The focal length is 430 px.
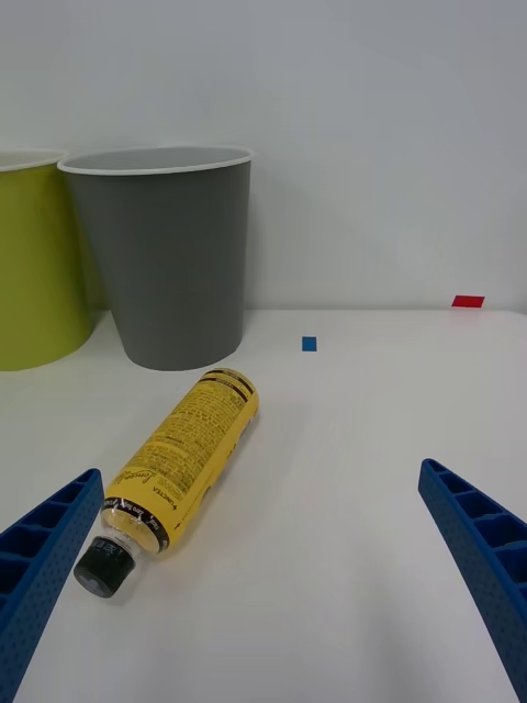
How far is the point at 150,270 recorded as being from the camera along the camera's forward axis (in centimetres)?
44.2

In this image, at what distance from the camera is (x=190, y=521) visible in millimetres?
312

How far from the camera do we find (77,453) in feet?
1.316

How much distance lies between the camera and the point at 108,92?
52.4cm

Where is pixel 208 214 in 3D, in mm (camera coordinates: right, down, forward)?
(-50, -138, 424)

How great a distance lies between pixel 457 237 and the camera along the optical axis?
59.5 centimetres

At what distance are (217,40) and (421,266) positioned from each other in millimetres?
387

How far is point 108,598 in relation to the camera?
0.285 meters

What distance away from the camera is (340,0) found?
18.35 inches

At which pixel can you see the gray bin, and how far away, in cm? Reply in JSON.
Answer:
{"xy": [168, 256], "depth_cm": 43.4}

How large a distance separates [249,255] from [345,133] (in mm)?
201

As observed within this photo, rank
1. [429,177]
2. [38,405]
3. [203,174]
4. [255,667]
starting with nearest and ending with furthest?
[255,667] → [203,174] → [38,405] → [429,177]

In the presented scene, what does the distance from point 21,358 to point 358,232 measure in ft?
1.531

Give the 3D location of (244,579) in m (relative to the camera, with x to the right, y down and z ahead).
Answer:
(-0.010, 0.155, 0.295)

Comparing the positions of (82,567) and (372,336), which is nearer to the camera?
(82,567)

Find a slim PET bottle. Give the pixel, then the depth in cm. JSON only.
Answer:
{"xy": [186, 464], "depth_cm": 31.3}

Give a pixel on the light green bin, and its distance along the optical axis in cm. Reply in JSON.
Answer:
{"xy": [33, 265], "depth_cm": 47.3}

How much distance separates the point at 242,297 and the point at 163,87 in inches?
10.66

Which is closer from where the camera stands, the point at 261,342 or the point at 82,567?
the point at 82,567

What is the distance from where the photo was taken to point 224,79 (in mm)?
510
